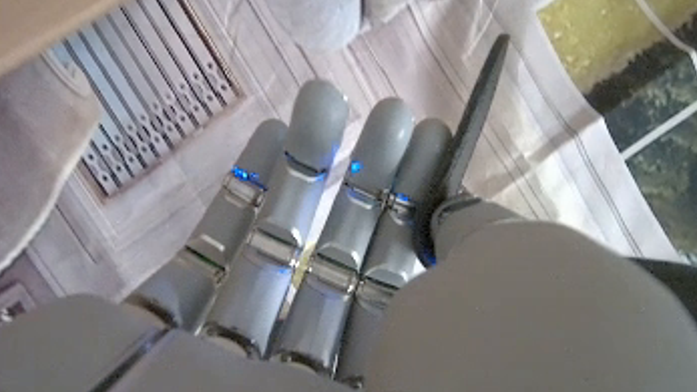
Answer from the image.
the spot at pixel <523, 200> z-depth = 37.3 centimetres
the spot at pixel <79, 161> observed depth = 35.4 centimetres
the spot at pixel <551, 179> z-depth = 37.0 centimetres
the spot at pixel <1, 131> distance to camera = 34.1 centimetres
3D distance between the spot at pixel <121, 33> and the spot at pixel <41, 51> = 6.0 centimetres
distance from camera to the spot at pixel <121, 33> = 36.3 centimetres
